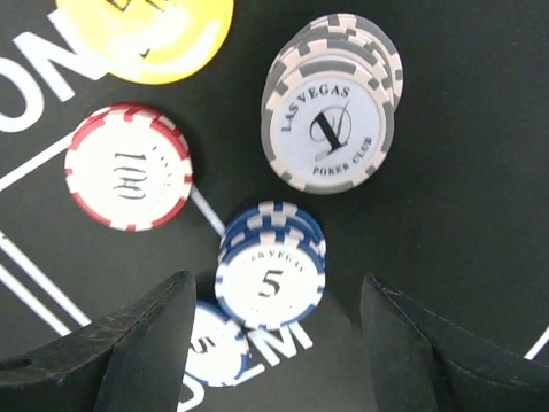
Which is the far one, point x=262, y=30 or point x=525, y=214?
Options: point x=262, y=30 | point x=525, y=214
point x=525, y=214
Tell me if point x=89, y=134 is nearer to the camera than 10 centimeters.
Options: Yes | No
No
Find the depth of point x=202, y=191.
Options: 16.3 centimeters | 32.2 centimeters | 63.4 centimeters
16.3 centimeters
Say the depth of point x=482, y=166.
Options: 25.6 centimeters | 16.9 centimeters
16.9 centimeters
Straight-line distance, point x=202, y=191 to point x=482, y=166?
Options: 10.5 centimeters | 22.3 centimeters
10.5 centimeters
